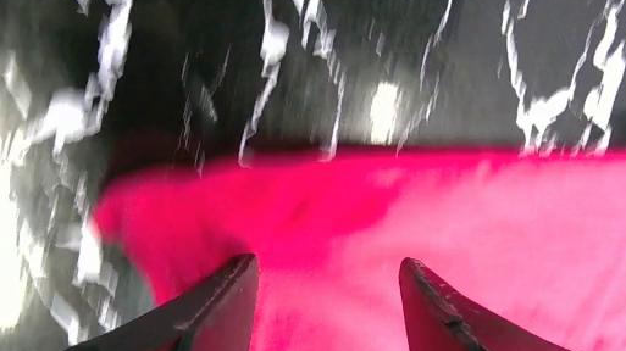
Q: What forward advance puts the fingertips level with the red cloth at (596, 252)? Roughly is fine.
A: approximately 5 centimeters
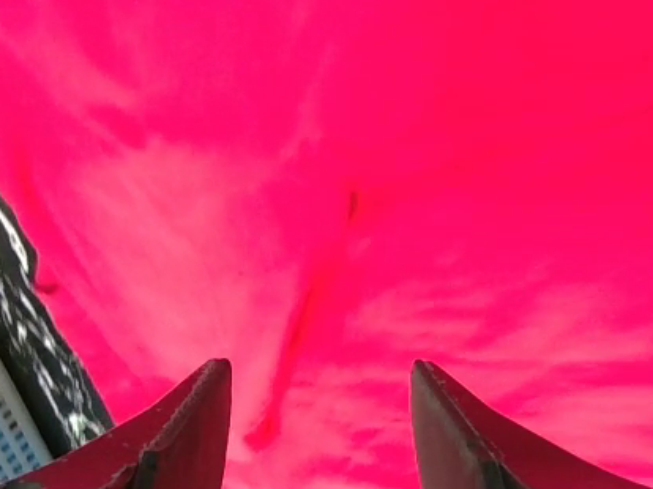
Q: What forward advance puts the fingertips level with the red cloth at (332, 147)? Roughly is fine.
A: approximately 8 centimeters
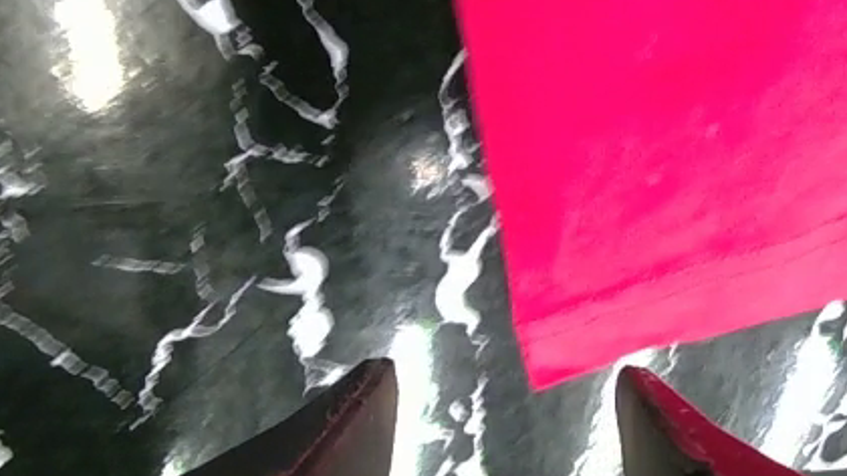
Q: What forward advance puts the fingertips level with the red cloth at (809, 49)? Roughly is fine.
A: approximately 6 centimeters
